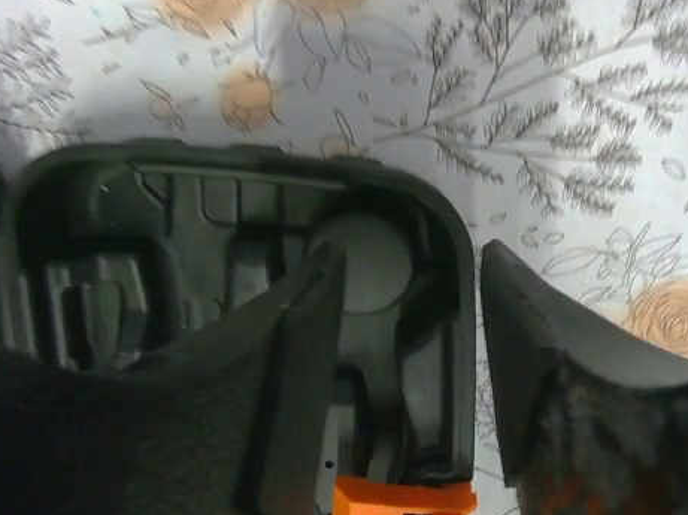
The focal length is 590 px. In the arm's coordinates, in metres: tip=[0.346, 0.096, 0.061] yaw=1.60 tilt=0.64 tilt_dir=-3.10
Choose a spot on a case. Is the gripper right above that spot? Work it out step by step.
Case: at (115, 248)
Going straight down, the gripper lands at: (414, 213)
Offset right in the image ~ -0.095 m
Offset up in the image ~ -0.011 m
Image right, in the arm's axes = (cos(yaw), sin(yaw)) = (cos(1.60), sin(1.60)) = (-0.029, 1.000)
Image up, in the arm's axes = (-sin(yaw), cos(yaw)) = (-1.000, -0.029)
Move = offset right * image right + offset up * image up = -0.095 * (-0.029, 1.000) + (-0.011) * (-1.000, -0.029) = (0.014, -0.095) m
Target = tip + move = (0.346, 0.096) + (0.014, -0.095) = (0.360, 0.001) m
Distance to move = sqrt(0.014**2 + (-0.095)**2) = 0.096 m
Lined up (within 0.02 m)? 0.096 >= 0.02, so no
